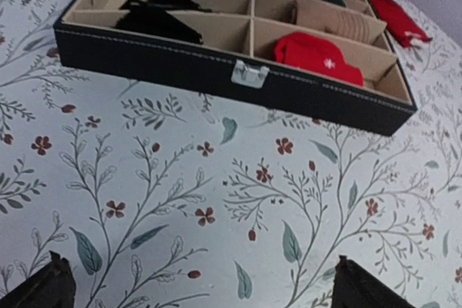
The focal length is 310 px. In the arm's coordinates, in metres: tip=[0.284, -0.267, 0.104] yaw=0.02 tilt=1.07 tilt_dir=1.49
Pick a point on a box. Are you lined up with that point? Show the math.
Box: pixel (233, 66)
Spot straight below the gripper: (174, 298)
Offset right in the image ≈ 0.035 m
Offset up in the image ≈ 0.163 m
Image right, in the arm's axes = (cos(yaw), sin(yaw)) = (cos(0.02), sin(0.02)) = (1.000, 0.020)
Image up, in the arm's axes = (-sin(yaw), cos(yaw)) = (-0.020, 1.000)
Move = offset right × image right + offset up × image up = 0.035 × (1.000, 0.020) + 0.163 × (-0.020, 1.000) = (0.032, 0.164) m
Goal = tip + move = (0.284, -0.267) + (0.032, 0.164) = (0.316, -0.103) m
Length of the move = √(0.032² + 0.164²) = 0.167 m
Lined up (within 0.02 m)? 0.167 ≥ 0.02, so no
